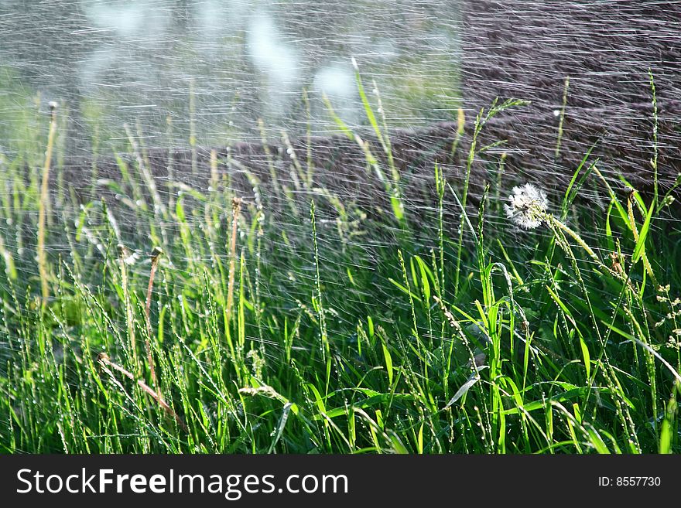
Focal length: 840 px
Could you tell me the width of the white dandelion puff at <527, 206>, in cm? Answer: ~3.8 centimeters
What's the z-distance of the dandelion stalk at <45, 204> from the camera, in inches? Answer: ~32.8 inches
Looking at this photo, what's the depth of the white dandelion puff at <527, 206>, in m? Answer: ~0.685 meters
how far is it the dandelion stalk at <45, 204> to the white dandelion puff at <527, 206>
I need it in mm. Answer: ~471 millimeters
